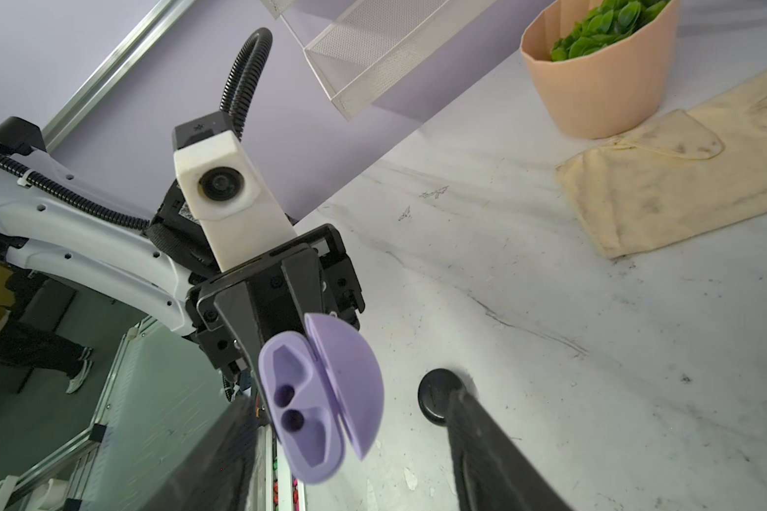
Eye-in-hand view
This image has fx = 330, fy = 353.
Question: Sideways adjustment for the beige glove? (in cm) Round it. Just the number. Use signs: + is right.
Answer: 35

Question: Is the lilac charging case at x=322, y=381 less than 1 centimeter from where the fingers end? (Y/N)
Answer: N

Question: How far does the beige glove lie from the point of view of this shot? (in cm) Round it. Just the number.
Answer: 30

